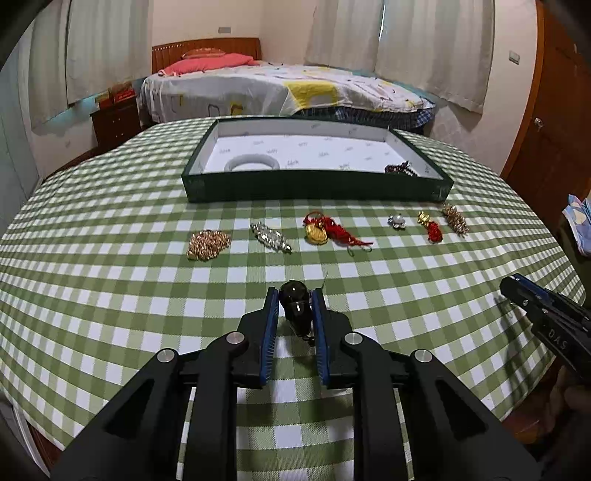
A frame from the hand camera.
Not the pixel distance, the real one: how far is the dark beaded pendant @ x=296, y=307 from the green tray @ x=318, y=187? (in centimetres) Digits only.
14.8

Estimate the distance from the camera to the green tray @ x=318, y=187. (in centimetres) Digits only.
23.1

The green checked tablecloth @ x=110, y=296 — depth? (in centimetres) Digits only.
13.5

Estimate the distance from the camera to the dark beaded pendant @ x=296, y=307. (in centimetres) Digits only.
11.4

